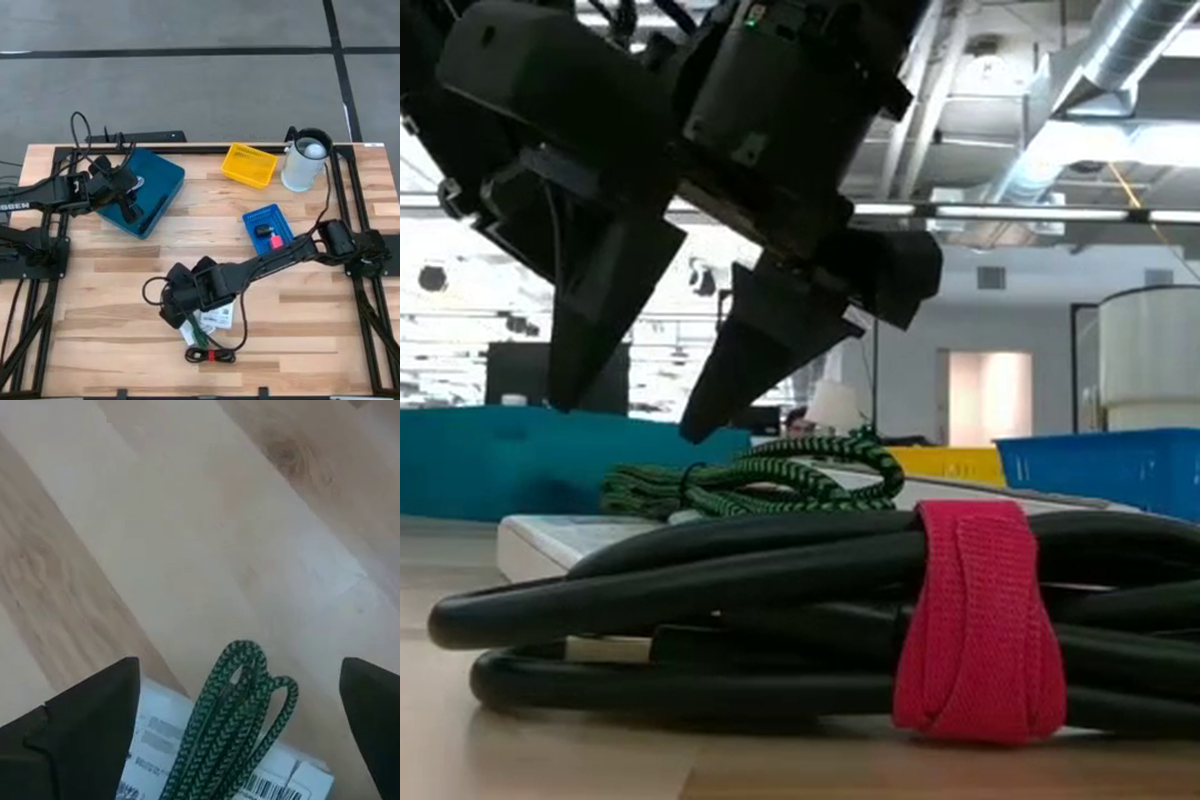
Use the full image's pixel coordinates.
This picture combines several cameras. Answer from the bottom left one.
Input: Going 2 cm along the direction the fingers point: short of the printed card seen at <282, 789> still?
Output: No
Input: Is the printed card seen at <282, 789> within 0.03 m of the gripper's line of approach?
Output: No
